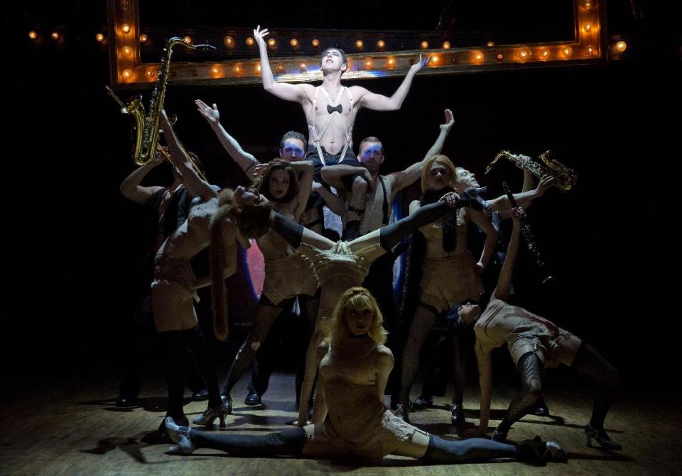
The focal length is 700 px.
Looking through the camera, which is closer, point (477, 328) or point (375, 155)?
point (477, 328)

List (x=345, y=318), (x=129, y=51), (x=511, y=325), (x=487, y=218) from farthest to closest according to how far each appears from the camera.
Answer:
(x=129, y=51), (x=487, y=218), (x=511, y=325), (x=345, y=318)

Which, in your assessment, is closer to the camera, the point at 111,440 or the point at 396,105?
the point at 111,440

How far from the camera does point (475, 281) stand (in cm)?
470

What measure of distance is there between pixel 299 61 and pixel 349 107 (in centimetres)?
60

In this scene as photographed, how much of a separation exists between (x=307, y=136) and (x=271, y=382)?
2608 mm

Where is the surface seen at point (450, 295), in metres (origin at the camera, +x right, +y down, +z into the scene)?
(0.72, 0.38, 4.62)

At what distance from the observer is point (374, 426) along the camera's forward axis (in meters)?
3.30

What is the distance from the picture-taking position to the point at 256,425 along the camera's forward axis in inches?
172

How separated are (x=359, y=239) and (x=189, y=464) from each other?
1.52 metres

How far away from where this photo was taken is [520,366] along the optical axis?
12.4ft

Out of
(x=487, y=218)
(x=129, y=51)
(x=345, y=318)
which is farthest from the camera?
(x=129, y=51)

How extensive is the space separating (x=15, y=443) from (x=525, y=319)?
9.43ft

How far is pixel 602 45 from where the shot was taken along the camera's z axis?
18.3ft

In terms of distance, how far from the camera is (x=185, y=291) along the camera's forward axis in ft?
13.2

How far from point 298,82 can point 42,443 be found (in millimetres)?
3395

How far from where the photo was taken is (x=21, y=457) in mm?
3484

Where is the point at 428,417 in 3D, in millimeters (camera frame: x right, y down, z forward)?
(592, 1222, 4766)

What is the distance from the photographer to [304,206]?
15.5 feet

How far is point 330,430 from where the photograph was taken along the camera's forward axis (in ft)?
11.1

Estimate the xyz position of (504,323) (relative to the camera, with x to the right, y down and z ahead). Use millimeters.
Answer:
(939, 489, 4020)

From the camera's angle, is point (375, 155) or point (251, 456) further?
point (375, 155)

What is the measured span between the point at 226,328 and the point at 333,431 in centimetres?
83
